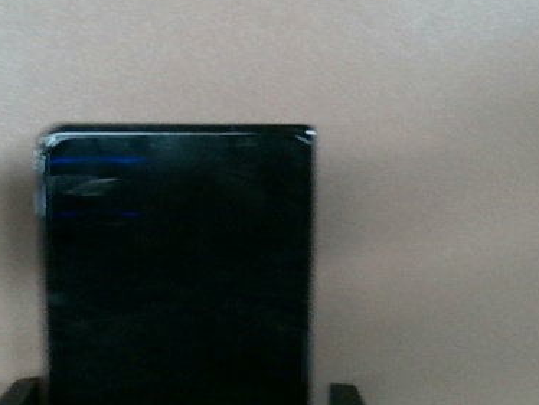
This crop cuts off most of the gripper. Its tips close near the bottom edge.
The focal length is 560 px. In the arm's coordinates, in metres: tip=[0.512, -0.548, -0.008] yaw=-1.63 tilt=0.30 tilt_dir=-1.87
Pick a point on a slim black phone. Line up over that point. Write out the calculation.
Slim black phone: at (177, 225)
Spot straight below the gripper: (184, 403)
Error right in the picture ≈ -0.005 m
Error up in the picture ≈ 0.059 m
Picture right, in the arm's axes = (cos(yaw), sin(yaw)) = (cos(-1.63), sin(-1.63)) = (-0.059, -0.998)
Picture up, in the arm's axes = (-sin(yaw), cos(yaw)) = (0.998, -0.059)
Move = error right × picture right + error up × picture up = -0.005 × (-0.059, -0.998) + 0.059 × (0.998, -0.059) = (0.059, 0.002) m
New position = tip + move = (0.512, -0.548) + (0.059, 0.002) = (0.571, -0.546) m
Distance to move = √(0.059² + 0.002²) = 0.059 m
Lined up already (within 0.02 m)? 0.059 ≥ 0.02, so no
